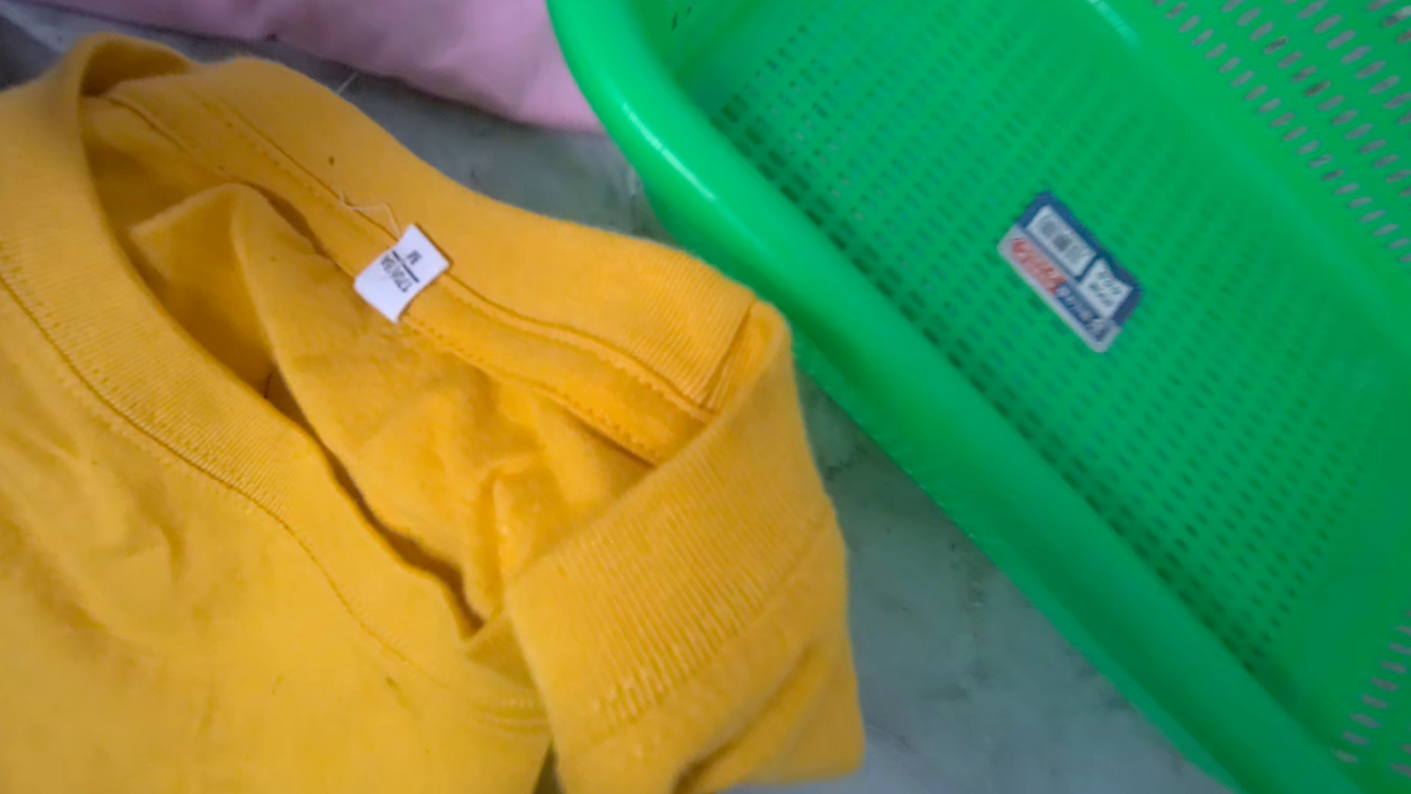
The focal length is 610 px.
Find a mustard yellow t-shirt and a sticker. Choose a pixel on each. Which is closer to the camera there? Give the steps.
Mustard yellow t-shirt: at (227, 563), depth ≈ 12.5 cm
Sticker: at (1048, 248), depth ≈ 23.2 cm
Comparison: 12.5 < 23.2
Closer to the camera: mustard yellow t-shirt
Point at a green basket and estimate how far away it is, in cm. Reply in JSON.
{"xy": [1037, 113], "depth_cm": 24.1}
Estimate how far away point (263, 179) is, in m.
0.12
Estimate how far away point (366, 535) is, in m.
0.12
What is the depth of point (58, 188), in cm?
10.6
